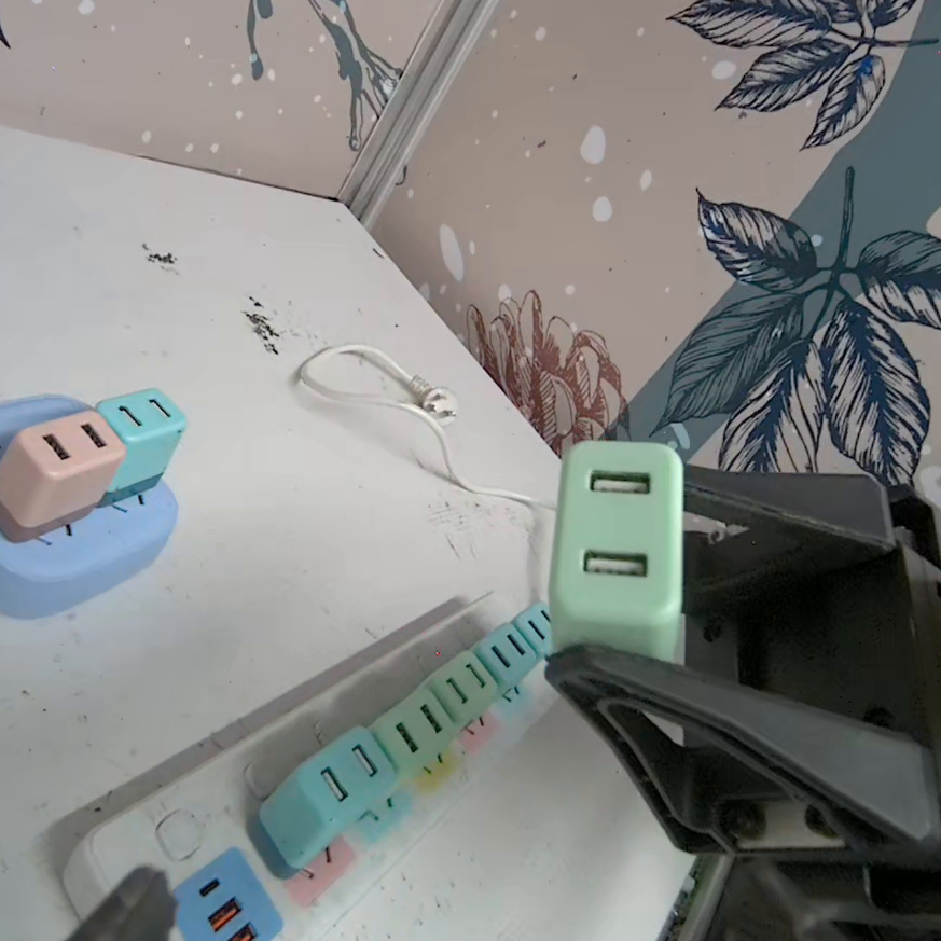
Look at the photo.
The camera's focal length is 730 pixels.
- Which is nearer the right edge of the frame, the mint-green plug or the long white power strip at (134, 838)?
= the mint-green plug
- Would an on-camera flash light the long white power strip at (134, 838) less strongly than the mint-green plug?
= yes
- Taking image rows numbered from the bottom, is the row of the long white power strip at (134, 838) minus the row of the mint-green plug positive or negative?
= negative
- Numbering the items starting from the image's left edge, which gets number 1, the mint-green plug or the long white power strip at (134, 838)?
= the long white power strip
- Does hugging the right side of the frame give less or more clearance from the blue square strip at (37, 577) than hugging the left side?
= more
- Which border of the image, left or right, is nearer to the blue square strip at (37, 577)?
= left
